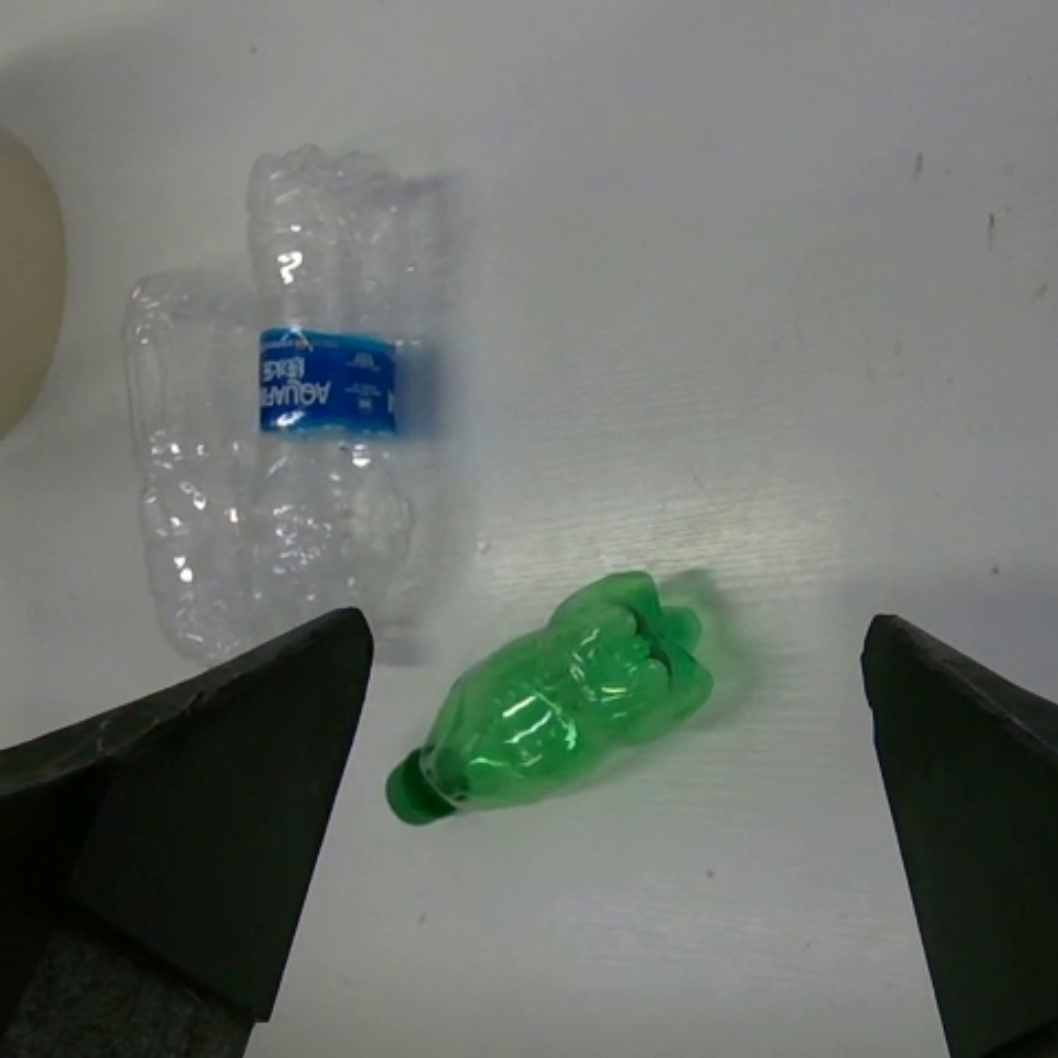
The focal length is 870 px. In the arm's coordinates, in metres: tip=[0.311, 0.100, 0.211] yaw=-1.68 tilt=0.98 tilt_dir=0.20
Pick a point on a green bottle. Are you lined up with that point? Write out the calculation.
Green bottle: at (609, 677)
Spot straight below the gripper: (842, 597)
Gap right in the picture: about -0.068 m
Gap up in the picture: about -0.028 m
Picture right, in the arm's axes = (cos(yaw), sin(yaw)) = (cos(-1.68), sin(-1.68)) = (-0.109, -0.994)
Picture up, in the arm's axes = (-sin(yaw), cos(yaw)) = (0.994, -0.109)
Move = gap right * picture right + gap up * picture up = -0.068 * (-0.109, -0.994) + (-0.028) * (0.994, -0.109) = (-0.020, 0.071) m
New position = tip + move = (0.311, 0.100) + (-0.020, 0.071) = (0.291, 0.171) m
Length of the move = sqrt((-0.020)^2 + 0.071^2) = 0.074 m
Lined up (within 0.02 m)? 0.074 >= 0.02, so no
